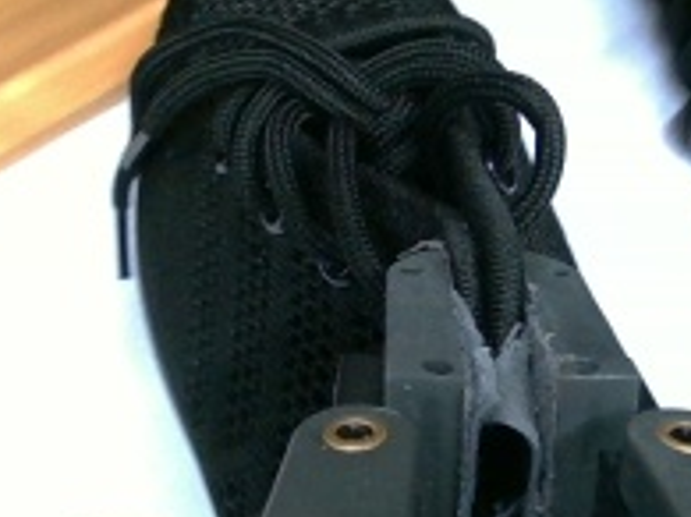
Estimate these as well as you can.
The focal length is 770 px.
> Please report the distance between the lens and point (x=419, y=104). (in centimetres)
roughly 14.1 cm
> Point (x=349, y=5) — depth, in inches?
roughly 6.6 in
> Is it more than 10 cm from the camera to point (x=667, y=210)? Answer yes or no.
yes
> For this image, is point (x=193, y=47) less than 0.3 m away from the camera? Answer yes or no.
yes
